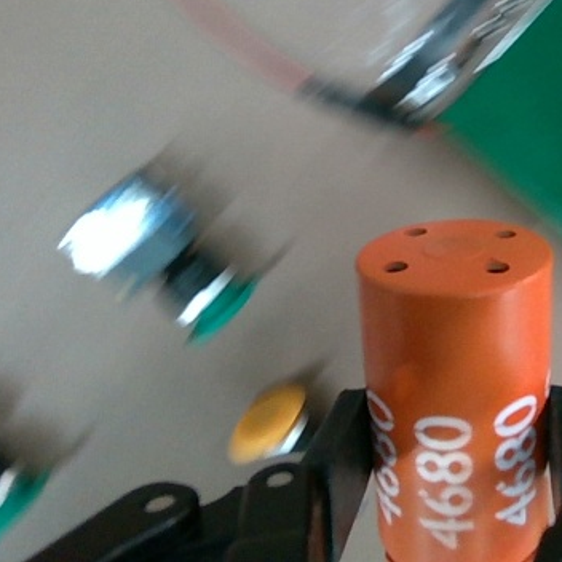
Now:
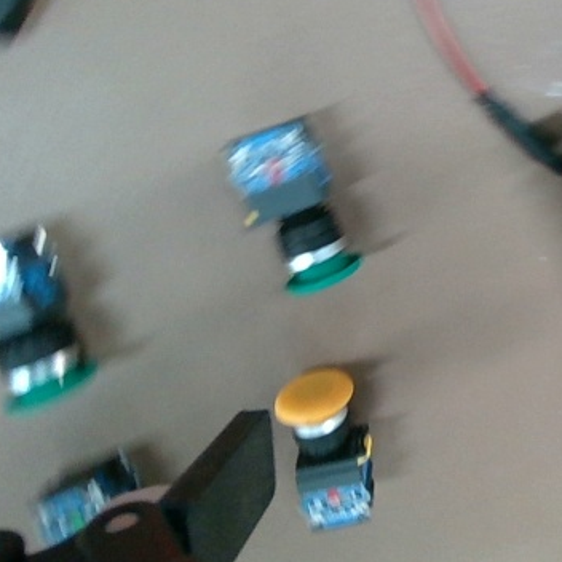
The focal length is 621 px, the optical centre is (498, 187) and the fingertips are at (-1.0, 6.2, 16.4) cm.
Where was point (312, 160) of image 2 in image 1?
[162, 210]
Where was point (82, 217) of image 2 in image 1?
out of view
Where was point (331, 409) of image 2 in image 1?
[288, 422]
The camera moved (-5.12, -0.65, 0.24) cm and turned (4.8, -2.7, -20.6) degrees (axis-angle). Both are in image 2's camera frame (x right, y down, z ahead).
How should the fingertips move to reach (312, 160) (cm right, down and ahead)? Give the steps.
Same point in image 1: (162, 210)
Lens distortion: small
With the camera's turn undone = (162, 210) rotated by (-4.8, 2.7, 20.6) degrees = (203, 148)
Shift in x = 203 − 312 = -109 px
Pixels from centre = 203 − 498 = -295 px
Depth = (focal length × move right − pixels from centre × move ahead) / shift = (621 × (-5.12) − (-295) × 0.24) / (-109) = (-3179.52 − (-70.8)) / (-109) = -3108.72 / (-109) = 28.5 cm
Right of the camera = (x − centre x) × depth / focal length = (312 − 498) × 28.5 / 621 = -8.5 cm
Down from the camera = (y − centre y) × depth / focal length = (160 − 187) × 28.5 / 621 = -1.2 cm
Offset = (right, down, depth) − fingertips = (-8.5, -1.2, 28.5) − (-1.0, 6.2, 16.4) = (-7.5, -7.4, 12.1) cm
Between the fingers? no
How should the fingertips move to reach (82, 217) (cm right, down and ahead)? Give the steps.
Same point in image 1: out of view, so can't triangulate
Depth by eye ≈ 29.5 cm
Right of the camera ≈ -20.0 cm
Down from the camera ≈ 1.5 cm
Offset = (right, down, depth) − fingertips = (-20.0, 1.5, 29.5) − (-1.0, 6.2, 16.4) = (-19.0, -4.7, 13.1) cm
Between the fingers? no
